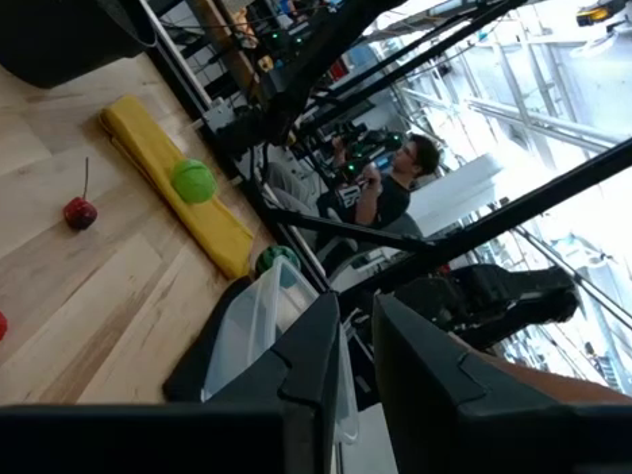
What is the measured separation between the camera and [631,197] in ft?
11.991

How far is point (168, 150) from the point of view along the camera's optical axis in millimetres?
525

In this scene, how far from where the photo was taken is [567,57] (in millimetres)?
3783

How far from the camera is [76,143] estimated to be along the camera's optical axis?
1.259 ft

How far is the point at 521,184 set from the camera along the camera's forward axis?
4571 mm

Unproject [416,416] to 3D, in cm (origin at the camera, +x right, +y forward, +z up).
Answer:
(1.7, 7.4, -3.1)

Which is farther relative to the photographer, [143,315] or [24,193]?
[143,315]

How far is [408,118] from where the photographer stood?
4751 millimetres

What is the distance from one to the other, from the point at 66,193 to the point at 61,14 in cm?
13.2

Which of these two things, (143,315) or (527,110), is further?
(527,110)

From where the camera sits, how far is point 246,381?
64mm

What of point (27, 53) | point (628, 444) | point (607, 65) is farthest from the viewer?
point (607, 65)

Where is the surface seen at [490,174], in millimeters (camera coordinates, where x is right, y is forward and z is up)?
(1854, 4606, 657)

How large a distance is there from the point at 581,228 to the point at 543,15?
216.9 cm

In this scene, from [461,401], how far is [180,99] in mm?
735

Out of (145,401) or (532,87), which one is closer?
(145,401)

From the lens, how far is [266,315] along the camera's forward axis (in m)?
0.347

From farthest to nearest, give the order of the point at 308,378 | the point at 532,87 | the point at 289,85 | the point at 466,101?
the point at 466,101, the point at 532,87, the point at 289,85, the point at 308,378

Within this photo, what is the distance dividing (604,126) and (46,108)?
4346 mm

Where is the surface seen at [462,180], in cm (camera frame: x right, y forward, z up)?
(155.2, 461.4, 60.0)

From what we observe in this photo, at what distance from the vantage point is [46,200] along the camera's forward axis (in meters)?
0.317

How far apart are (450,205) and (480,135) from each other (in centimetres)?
97.4

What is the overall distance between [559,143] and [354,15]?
4.301 metres
